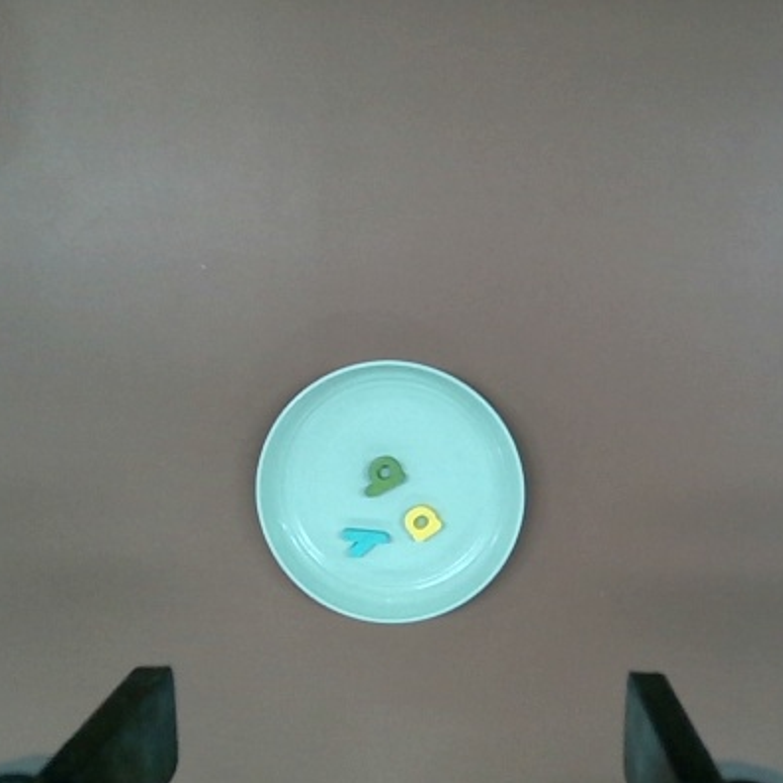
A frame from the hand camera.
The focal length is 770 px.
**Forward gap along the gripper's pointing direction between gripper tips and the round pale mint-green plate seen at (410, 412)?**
415 millimeters

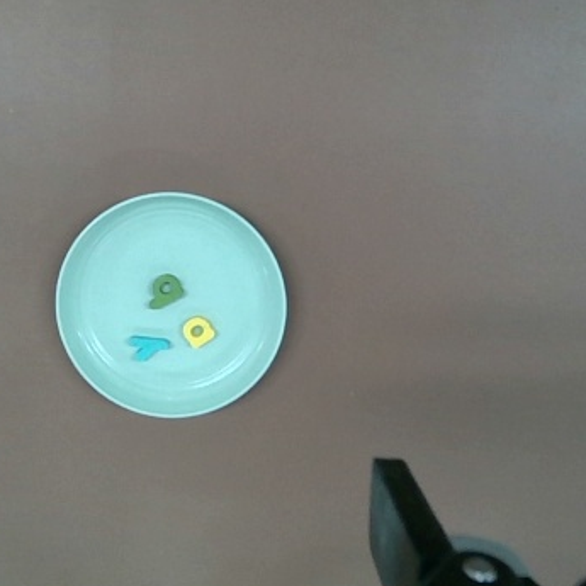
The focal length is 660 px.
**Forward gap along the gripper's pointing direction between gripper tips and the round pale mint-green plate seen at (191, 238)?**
415 millimeters

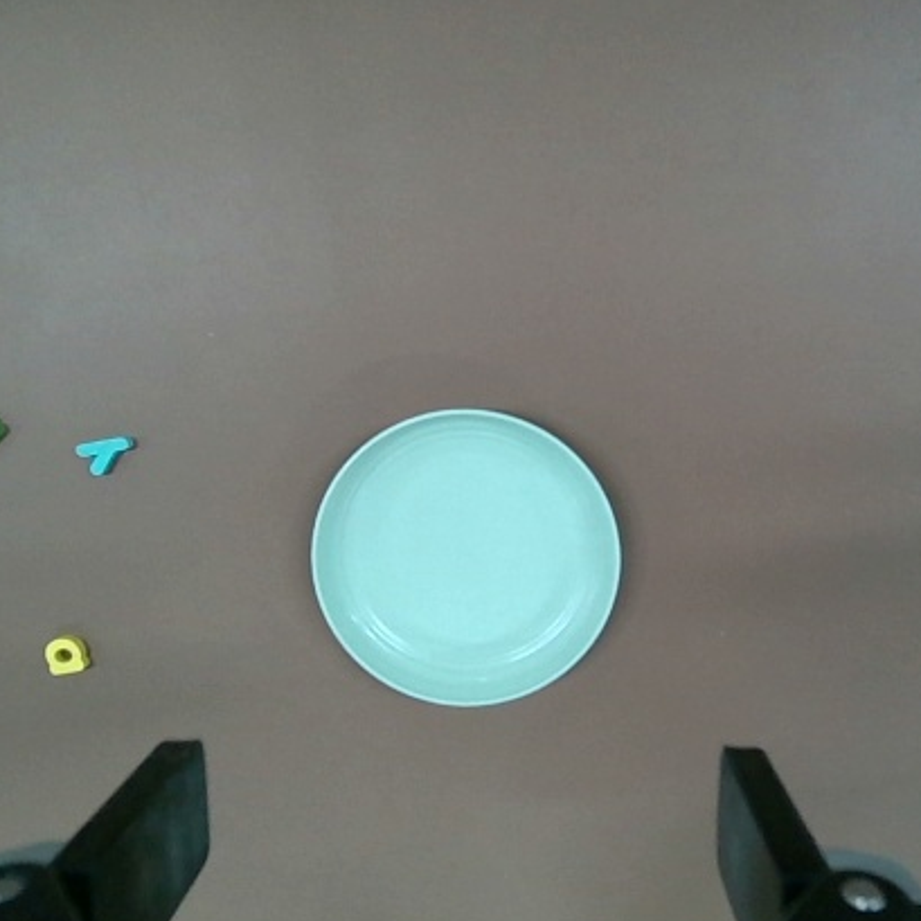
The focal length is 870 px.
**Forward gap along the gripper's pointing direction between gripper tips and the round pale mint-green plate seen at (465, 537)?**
413 millimeters

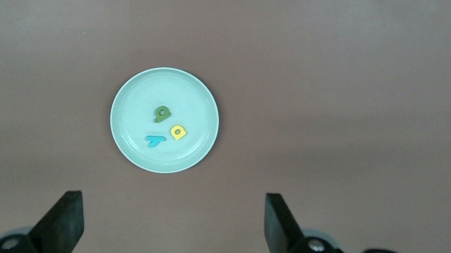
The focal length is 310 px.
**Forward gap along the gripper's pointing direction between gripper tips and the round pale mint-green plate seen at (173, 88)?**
417 millimeters

